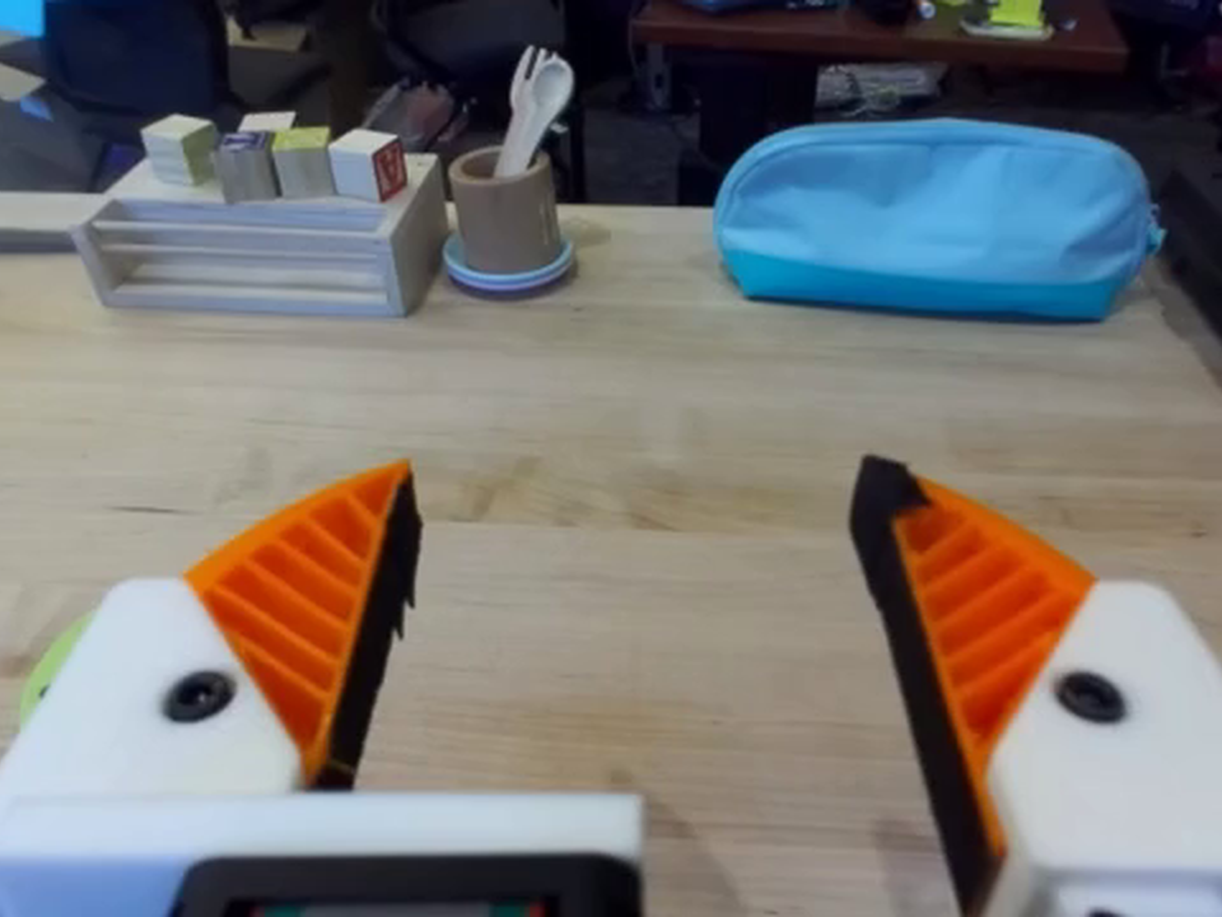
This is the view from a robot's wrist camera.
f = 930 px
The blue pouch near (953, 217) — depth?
50.4 cm
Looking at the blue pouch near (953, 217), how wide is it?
10.1 cm
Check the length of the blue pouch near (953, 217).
23.7 cm
